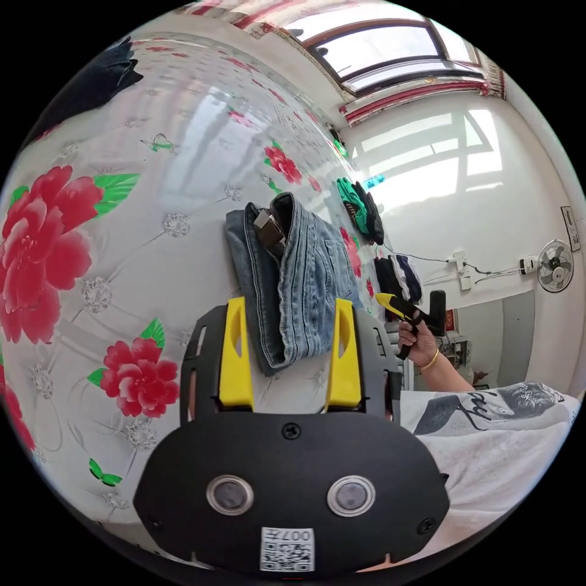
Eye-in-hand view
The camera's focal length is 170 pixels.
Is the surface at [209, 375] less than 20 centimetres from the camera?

yes

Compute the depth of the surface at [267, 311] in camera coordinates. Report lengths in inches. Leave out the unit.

9.0

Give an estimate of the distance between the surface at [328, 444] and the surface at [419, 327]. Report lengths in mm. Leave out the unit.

396

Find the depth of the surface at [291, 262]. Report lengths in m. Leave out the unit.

0.233

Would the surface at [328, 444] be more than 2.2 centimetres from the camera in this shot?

yes

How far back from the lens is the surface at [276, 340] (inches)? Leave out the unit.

8.9

